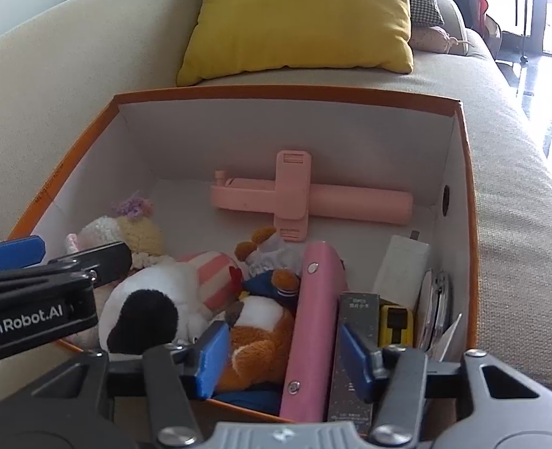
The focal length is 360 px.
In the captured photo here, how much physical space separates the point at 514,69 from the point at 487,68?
140.5 cm

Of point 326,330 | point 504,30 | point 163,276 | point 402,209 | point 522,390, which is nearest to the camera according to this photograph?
point 522,390

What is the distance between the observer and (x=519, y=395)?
6.3cm

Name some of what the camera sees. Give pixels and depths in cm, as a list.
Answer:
- toy-filled box (468,187): 18.8 cm

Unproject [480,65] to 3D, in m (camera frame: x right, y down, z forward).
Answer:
(0.403, -0.322, 0.604)

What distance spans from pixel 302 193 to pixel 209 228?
91 millimetres

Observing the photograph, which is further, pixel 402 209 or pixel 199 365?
pixel 402 209

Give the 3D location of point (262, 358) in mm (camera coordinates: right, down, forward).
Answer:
(-7, 69, 183)

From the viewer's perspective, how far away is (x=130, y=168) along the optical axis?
336 millimetres

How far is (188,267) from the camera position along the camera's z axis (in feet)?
0.773

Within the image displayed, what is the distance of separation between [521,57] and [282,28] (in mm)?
1762

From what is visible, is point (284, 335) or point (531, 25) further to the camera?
point (531, 25)

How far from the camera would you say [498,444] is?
48 mm

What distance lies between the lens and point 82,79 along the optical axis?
0.489m

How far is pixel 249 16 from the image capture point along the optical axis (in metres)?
0.618

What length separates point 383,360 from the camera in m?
0.088

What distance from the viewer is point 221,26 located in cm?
63.9

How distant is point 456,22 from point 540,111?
89.2 centimetres
